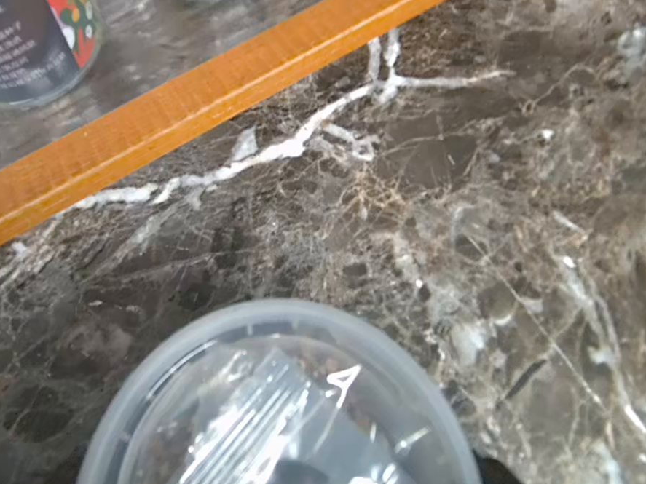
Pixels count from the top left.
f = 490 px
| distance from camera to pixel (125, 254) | 160 mm |
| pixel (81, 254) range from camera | 159 mm |
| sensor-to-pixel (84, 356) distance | 150 mm |
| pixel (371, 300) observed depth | 160 mm |
